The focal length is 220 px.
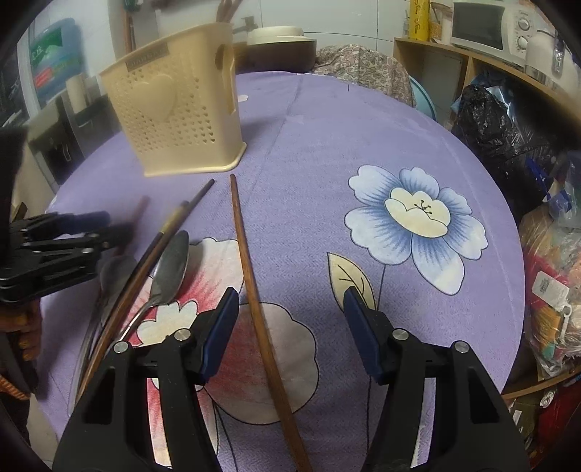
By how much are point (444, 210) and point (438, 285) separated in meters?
0.083

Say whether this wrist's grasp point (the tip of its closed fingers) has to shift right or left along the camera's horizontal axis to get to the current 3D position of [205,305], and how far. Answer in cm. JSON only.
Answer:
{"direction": "left", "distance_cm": 5.6}

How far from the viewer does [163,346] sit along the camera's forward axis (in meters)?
0.061

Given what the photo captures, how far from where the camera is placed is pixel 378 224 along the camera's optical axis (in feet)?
0.546

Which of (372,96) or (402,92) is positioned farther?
(402,92)

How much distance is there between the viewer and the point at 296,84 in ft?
1.378

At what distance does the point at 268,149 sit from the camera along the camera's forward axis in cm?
24.3

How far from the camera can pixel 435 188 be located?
190mm

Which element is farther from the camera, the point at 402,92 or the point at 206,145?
the point at 402,92

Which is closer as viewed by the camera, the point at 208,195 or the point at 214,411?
the point at 214,411

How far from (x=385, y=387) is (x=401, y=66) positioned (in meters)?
0.898

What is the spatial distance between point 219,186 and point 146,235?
0.278ft

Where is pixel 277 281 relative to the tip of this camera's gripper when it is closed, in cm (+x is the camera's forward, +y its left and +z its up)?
(1.2, 1.0, 0.6)

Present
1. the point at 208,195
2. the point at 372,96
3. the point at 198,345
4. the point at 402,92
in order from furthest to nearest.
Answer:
the point at 402,92 > the point at 372,96 > the point at 208,195 > the point at 198,345

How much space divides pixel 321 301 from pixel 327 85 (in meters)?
0.472

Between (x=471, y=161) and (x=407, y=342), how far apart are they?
0.305 metres

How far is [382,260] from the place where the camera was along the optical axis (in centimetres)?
14.6

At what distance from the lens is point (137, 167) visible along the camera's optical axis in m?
0.255

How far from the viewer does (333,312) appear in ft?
0.412

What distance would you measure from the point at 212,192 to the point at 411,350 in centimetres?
19.8

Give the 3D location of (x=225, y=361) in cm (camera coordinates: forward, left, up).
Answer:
(10.8, 3.7, -7.2)

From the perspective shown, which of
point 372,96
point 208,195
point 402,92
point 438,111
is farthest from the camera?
point 438,111

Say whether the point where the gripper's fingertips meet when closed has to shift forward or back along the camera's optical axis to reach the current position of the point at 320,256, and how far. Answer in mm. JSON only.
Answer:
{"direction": "forward", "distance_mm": 22}

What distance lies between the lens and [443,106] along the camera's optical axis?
0.764 m

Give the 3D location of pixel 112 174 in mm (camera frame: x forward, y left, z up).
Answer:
(256, 279, 93)

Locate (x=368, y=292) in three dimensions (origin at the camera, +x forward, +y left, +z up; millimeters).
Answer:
(132, -49, -36)

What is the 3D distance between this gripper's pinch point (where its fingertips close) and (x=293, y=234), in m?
0.051
